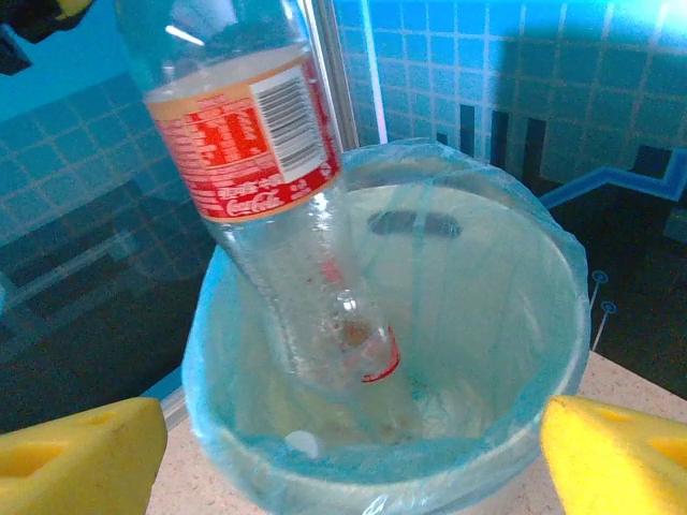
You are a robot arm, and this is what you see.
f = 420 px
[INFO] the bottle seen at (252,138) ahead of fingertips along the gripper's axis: 2.9 inches.
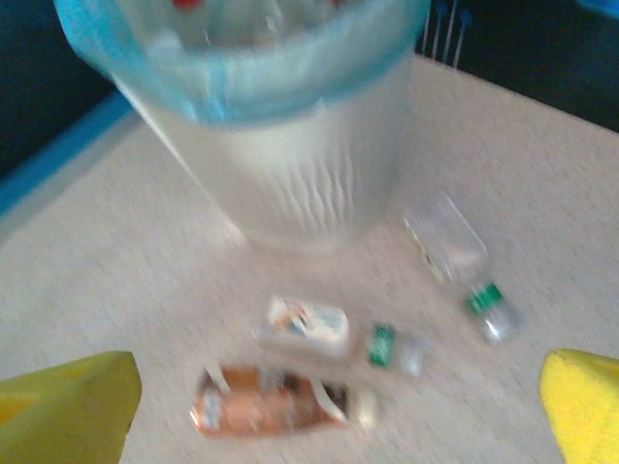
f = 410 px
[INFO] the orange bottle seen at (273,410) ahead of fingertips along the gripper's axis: 6.8 inches.
